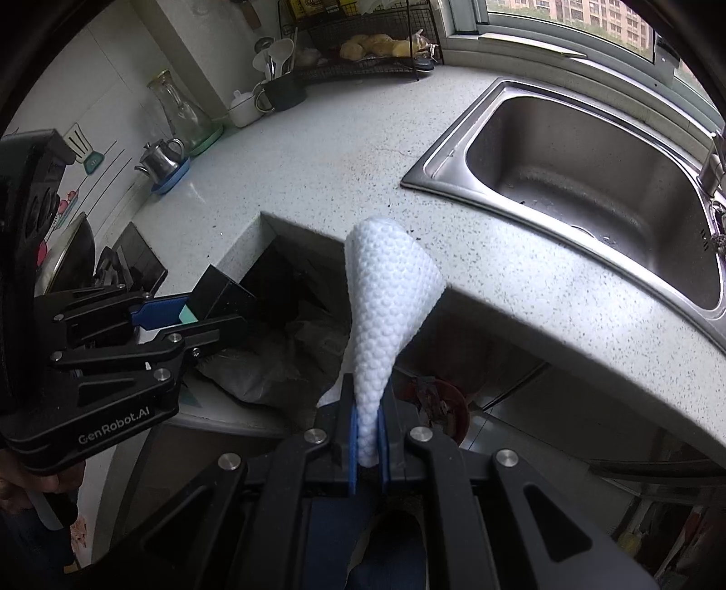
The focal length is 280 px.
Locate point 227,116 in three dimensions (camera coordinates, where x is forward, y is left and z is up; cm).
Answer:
(50.9, 35.1, 48.1)

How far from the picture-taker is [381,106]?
376 millimetres

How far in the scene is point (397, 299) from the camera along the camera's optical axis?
122 mm

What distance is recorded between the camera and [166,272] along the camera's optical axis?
0.34 meters

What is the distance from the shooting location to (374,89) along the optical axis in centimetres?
42.0

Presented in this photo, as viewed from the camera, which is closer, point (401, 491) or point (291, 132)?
point (401, 491)

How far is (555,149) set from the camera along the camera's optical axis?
0.39 meters

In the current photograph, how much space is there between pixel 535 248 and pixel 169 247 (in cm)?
51.8

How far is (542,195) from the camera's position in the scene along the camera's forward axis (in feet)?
1.46

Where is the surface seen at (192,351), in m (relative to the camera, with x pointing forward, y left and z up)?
(0.136, 0.101, -0.026)

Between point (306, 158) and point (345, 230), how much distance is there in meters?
0.18

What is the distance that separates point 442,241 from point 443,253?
13mm

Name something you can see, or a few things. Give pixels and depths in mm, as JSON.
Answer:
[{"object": "dark bag", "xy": [282, 358], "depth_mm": 693}, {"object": "white embossed paper towel", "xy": [386, 309], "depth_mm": 120}]

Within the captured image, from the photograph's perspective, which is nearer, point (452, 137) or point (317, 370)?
point (452, 137)

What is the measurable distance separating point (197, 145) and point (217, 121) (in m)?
0.08

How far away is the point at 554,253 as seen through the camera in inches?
7.98

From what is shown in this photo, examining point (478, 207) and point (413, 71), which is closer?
point (478, 207)

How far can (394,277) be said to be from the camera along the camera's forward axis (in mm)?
125
